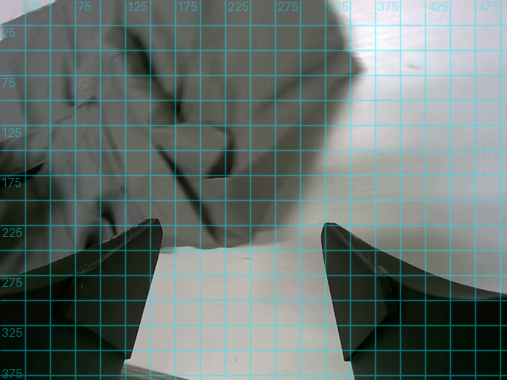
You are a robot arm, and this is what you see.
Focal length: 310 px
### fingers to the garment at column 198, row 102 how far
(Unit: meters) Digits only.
0.159

